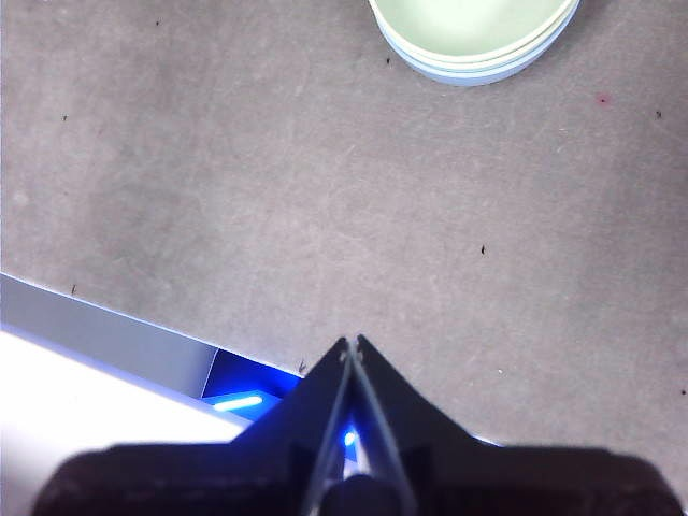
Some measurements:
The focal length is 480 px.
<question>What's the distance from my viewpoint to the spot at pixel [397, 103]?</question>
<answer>around 37.8 cm</answer>
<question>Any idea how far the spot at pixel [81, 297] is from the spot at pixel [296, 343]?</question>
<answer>around 20.2 cm</answer>
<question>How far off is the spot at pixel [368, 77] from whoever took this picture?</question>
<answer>around 38.5 cm</answer>
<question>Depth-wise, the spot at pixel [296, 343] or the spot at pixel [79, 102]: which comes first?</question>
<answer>the spot at pixel [296, 343]</answer>
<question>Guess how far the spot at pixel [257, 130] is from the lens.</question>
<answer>around 40.2 cm</answer>
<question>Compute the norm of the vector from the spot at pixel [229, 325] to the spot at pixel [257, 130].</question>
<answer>around 16.2 cm</answer>
